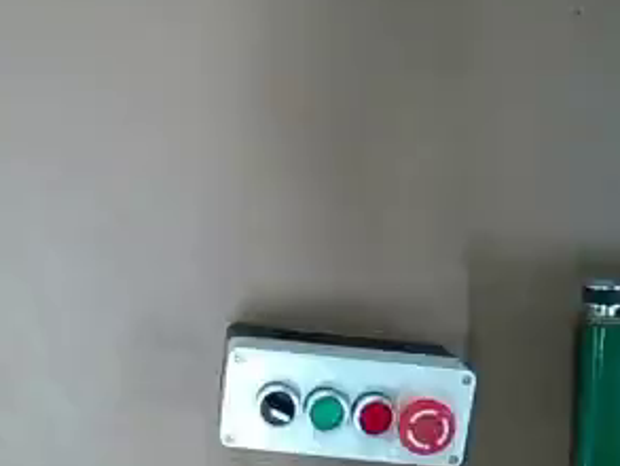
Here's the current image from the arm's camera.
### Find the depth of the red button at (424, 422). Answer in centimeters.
I'd say 54.5 centimeters.

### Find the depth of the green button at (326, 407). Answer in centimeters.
I'd say 55.3 centimeters.

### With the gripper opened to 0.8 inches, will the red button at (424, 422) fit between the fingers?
No.

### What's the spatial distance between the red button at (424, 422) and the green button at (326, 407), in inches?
Roughly 2.5 inches in a straight line.

